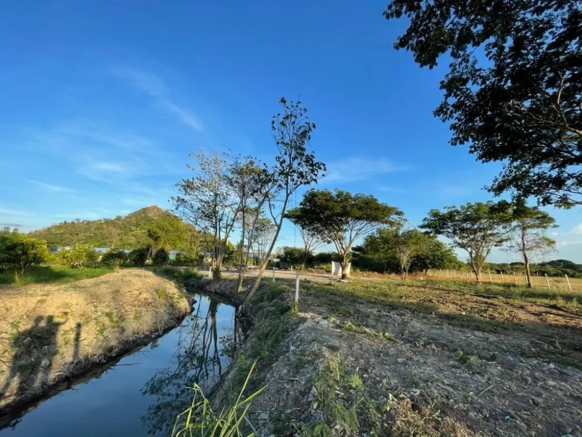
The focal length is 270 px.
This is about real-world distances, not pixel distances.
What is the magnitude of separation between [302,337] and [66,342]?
567cm

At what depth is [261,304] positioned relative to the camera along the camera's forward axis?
1123cm

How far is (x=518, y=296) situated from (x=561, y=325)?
298 inches

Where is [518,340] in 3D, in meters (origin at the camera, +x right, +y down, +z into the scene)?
(4.96, 2.66, 5.81)

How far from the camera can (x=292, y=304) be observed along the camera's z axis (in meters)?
7.63

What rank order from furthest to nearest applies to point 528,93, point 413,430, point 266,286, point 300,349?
point 266,286
point 528,93
point 300,349
point 413,430

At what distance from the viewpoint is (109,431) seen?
422cm

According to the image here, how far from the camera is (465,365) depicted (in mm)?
3965

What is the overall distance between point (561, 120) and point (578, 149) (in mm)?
1226

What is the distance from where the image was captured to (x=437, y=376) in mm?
3465

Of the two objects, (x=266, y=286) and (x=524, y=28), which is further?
(x=266, y=286)

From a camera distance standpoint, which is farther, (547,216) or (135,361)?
(547,216)

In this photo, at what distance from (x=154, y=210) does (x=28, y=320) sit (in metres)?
80.3

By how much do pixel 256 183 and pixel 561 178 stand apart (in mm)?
12396

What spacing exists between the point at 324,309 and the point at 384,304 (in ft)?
10.7

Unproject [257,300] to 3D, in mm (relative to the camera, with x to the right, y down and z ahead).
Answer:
(-1558, 3848, 12461)

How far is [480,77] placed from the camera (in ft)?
22.4

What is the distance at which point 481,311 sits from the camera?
9578 millimetres

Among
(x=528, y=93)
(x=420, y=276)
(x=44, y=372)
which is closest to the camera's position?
(x=44, y=372)

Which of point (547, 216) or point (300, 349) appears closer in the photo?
point (300, 349)

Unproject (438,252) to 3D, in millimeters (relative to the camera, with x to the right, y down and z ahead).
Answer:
(19637, 4503, 35406)

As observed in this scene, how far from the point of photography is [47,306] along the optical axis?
659 centimetres

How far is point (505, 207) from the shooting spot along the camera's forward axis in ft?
42.0
